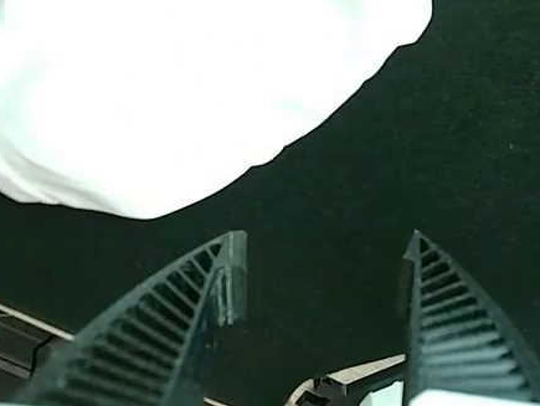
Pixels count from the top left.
| distance the white shirt at (x=180, y=34) to the surface at (x=366, y=135) (cm) | 9 |
| more remote of the white shirt at (x=180, y=34) and the surface at (x=366, y=135) | surface at (x=366, y=135) |
| the surface at (x=431, y=102) camera range (cm) | 22 |
| 3D distance between the surface at (x=113, y=24) and the surface at (x=99, y=170) (cm) | 5 |
